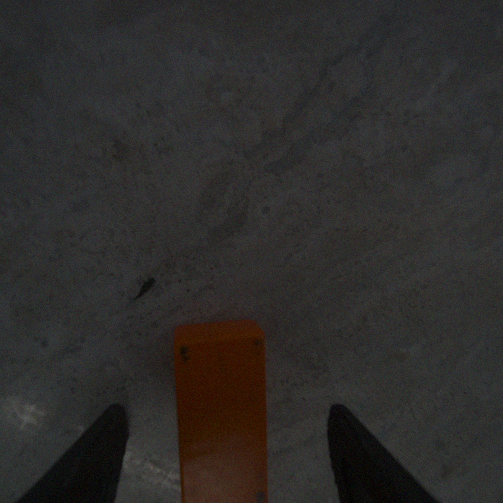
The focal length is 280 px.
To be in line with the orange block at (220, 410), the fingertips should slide 3 millimetres left.
